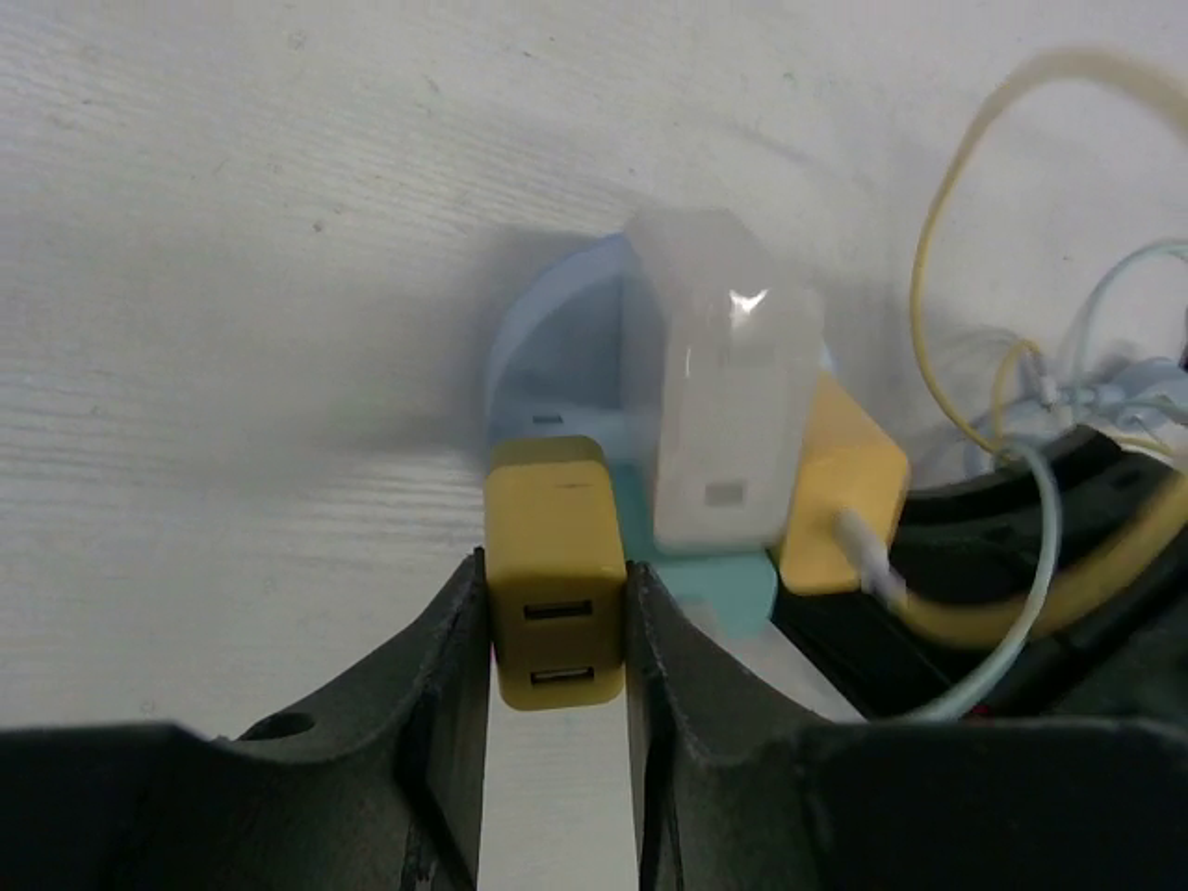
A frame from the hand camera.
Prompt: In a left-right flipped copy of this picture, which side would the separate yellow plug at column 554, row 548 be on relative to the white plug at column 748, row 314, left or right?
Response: Right

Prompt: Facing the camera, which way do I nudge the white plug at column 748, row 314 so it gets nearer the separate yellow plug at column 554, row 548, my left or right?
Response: Right

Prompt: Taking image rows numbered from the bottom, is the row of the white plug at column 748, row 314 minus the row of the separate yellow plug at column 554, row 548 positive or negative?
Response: Positive

